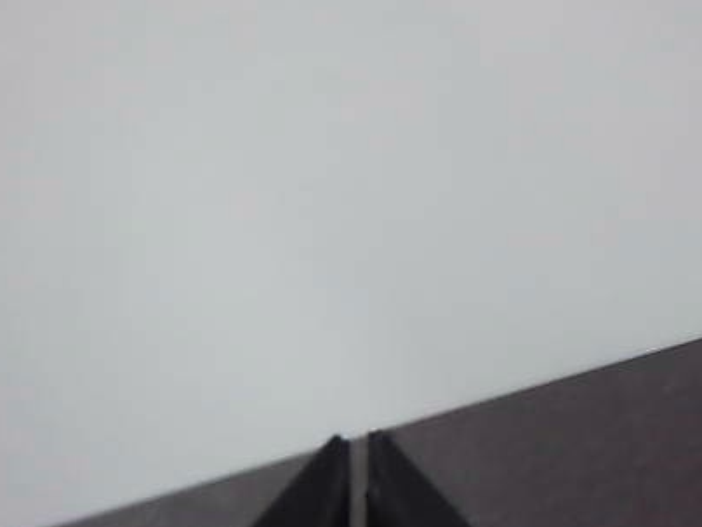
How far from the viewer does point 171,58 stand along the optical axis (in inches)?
28.25

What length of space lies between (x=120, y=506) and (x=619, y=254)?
0.59 m

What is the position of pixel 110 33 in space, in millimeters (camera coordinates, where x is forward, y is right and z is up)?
(719, -218, 208)

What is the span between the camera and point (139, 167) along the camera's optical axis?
75.1 centimetres

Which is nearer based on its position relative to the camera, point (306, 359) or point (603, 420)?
point (603, 420)

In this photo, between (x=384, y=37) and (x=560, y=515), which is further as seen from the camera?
(x=384, y=37)

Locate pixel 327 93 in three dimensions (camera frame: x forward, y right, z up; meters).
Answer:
(0.706, -0.021, 0.153)

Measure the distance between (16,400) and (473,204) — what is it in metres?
0.53

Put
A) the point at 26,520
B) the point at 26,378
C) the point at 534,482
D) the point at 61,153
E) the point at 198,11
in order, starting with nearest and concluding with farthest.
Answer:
1. the point at 534,482
2. the point at 198,11
3. the point at 61,153
4. the point at 26,378
5. the point at 26,520

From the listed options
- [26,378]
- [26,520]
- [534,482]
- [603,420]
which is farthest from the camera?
[26,520]

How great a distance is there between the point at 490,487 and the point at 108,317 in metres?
0.42

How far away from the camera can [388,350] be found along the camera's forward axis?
0.77 m

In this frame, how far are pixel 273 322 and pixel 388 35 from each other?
0.29 metres

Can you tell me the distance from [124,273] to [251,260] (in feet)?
0.43

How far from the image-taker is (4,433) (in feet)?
2.83

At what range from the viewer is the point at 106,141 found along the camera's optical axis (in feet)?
2.46

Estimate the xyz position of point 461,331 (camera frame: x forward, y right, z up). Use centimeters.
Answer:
(75.1, 10.6, -6.5)

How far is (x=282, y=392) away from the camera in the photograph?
0.80 m

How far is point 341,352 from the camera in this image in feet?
2.54

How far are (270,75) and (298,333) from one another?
0.813 feet

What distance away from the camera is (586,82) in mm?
672

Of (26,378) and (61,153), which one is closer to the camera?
(61,153)

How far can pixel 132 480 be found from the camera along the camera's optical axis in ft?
2.81
